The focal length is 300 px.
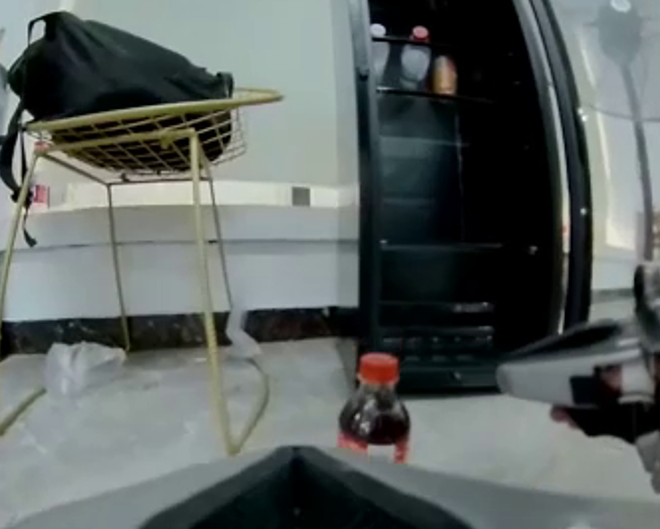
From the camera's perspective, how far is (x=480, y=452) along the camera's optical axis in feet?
1.044

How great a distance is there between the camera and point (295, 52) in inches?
41.56

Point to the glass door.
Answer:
[649, 92]

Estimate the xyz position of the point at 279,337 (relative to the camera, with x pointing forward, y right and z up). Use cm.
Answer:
(82.4, -14.3, -20.8)

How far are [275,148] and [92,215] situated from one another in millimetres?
627

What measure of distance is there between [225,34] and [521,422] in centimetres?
141.5

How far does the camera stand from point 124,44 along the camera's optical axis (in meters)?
0.336

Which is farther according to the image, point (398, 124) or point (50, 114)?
point (398, 124)

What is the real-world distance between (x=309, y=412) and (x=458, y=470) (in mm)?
234

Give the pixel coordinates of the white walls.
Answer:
(211,12)

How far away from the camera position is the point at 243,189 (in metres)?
0.962

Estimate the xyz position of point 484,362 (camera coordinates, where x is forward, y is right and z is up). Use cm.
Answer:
(49.1, 27.7, -16.7)

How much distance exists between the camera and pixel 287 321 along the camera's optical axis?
83.4 centimetres

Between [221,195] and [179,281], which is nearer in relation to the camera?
[179,281]

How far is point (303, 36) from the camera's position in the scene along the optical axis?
107.3 centimetres

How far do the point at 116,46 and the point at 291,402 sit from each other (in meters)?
0.614

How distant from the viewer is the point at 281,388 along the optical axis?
51.4 cm

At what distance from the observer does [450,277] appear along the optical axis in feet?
2.276

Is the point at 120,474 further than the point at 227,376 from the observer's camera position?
No
